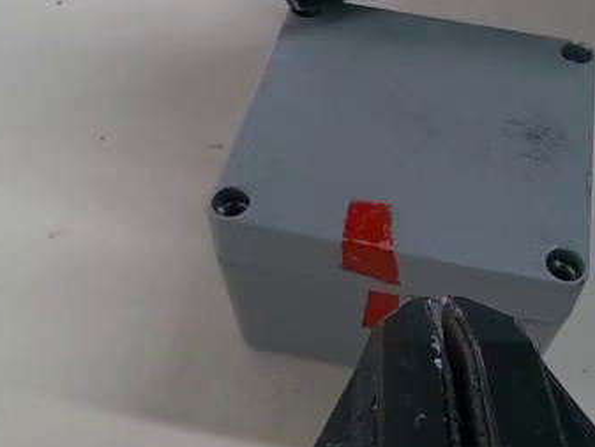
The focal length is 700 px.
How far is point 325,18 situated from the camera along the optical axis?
16.6cm

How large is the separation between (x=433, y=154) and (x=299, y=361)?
0.211 feet

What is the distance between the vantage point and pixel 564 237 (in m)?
0.127

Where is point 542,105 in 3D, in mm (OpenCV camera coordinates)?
(53, -26, 148)

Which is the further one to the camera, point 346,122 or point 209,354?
point 209,354

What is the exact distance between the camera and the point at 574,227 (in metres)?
0.128

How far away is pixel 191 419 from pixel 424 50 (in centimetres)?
10.2

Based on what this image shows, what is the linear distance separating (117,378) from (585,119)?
0.125 meters

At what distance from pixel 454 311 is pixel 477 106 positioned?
0.257 ft

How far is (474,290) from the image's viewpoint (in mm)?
130

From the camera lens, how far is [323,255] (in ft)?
0.438

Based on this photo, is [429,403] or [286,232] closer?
[429,403]

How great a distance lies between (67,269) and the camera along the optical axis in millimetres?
195

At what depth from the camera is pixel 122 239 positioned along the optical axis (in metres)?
0.199

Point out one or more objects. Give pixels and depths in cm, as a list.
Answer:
- lid [415, 135]: 14.3 cm

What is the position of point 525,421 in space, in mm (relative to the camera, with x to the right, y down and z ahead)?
(22, 19, 63)

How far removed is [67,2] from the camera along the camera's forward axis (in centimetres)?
26.3

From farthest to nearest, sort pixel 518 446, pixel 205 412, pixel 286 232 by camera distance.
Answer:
pixel 205 412, pixel 286 232, pixel 518 446
